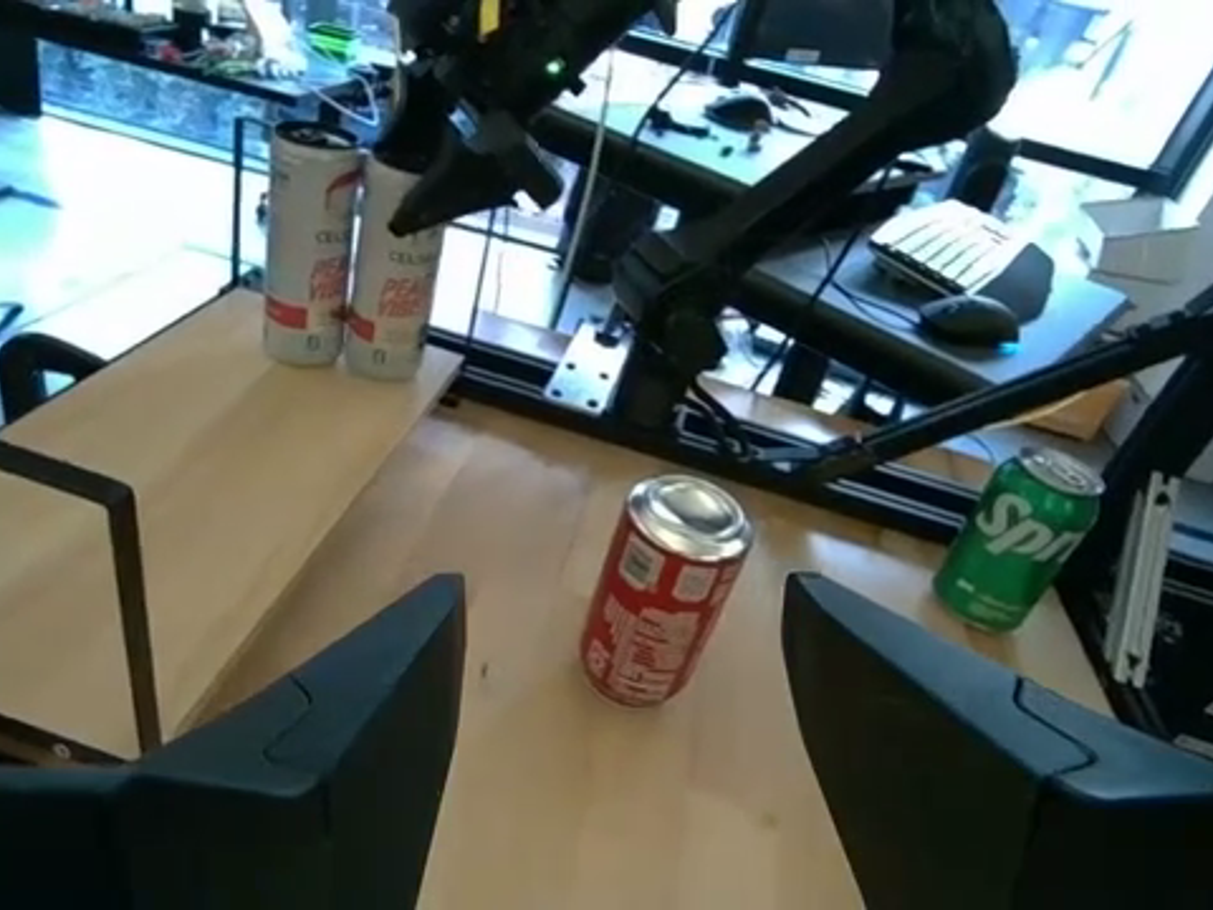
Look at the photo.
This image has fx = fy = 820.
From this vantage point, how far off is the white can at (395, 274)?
542 mm
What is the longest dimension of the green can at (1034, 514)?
130 mm
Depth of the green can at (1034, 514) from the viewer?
521 mm
